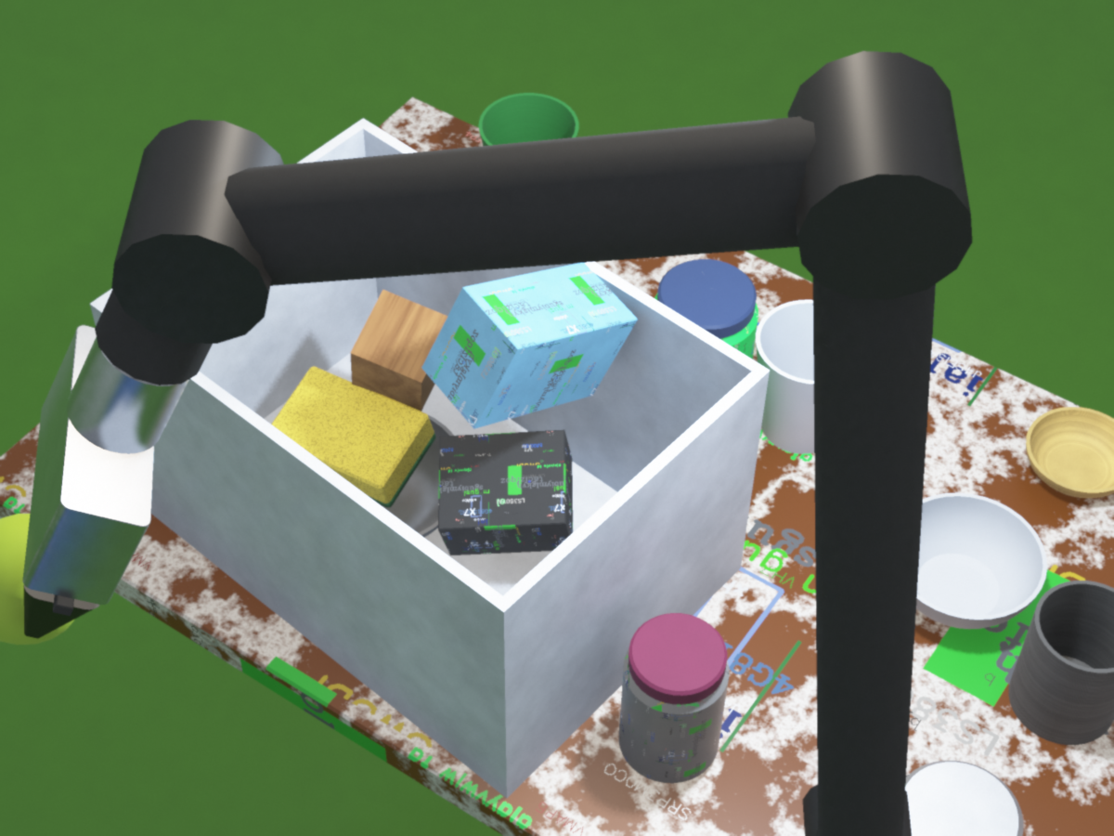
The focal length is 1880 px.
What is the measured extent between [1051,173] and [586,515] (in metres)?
1.568

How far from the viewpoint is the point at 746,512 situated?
4.434ft

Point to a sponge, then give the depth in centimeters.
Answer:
(356,433), 138.6 centimeters

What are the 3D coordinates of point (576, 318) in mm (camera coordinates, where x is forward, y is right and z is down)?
(1250, 13, -66)

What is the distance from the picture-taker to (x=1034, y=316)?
2.571 metres

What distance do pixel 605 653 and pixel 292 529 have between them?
228mm

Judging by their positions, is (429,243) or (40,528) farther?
(40,528)

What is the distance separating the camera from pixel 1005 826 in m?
1.229

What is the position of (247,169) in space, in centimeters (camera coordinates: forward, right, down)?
(79.4, -13.1, -10.5)

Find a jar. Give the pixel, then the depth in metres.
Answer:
[673, 698], 1.204 metres

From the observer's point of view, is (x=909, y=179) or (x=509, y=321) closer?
(x=909, y=179)

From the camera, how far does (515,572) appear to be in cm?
139.8

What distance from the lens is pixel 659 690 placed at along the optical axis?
120.3 centimetres

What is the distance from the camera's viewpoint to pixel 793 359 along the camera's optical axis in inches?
58.64

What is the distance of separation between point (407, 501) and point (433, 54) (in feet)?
5.322

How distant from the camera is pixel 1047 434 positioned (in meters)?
1.483

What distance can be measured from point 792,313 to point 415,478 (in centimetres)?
31.9

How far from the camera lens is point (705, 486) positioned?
4.132 ft

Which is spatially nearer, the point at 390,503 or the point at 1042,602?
the point at 1042,602
